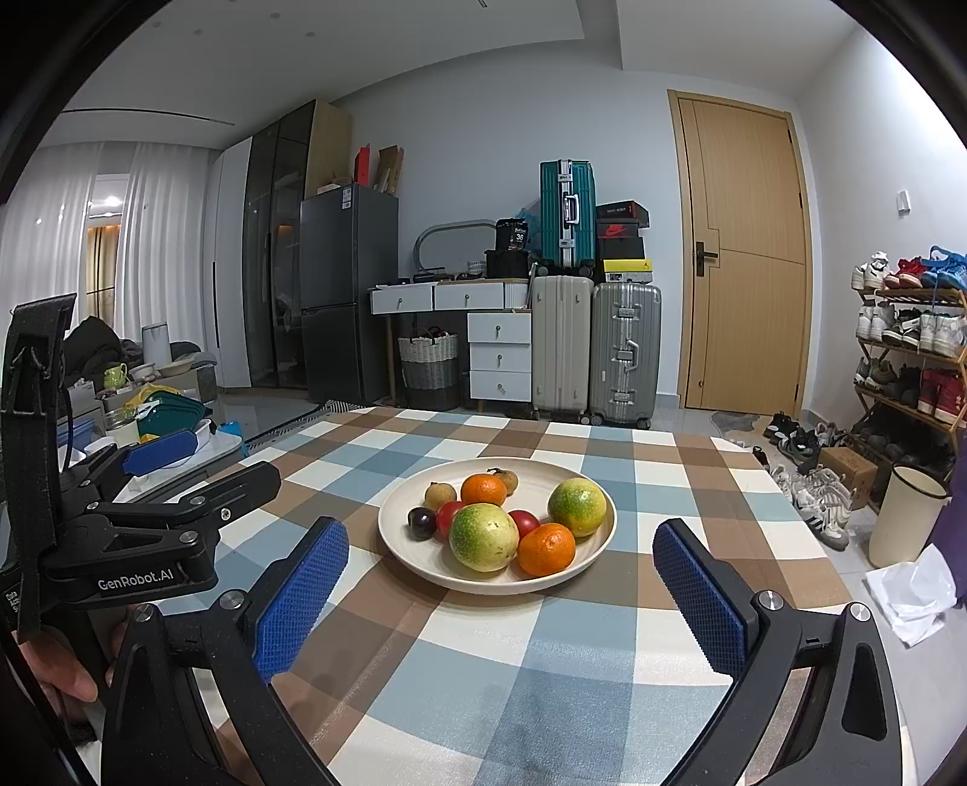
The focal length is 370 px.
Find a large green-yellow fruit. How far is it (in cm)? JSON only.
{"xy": [579, 506], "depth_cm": 27.5}
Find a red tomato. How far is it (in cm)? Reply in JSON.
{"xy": [532, 522], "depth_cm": 27.8}
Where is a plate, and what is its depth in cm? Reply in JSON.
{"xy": [431, 558], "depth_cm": 27.0}
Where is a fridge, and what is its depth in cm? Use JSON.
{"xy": [350, 225], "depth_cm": 190.6}
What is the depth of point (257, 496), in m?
0.136
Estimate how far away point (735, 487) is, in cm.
36.7
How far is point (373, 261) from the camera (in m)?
2.145
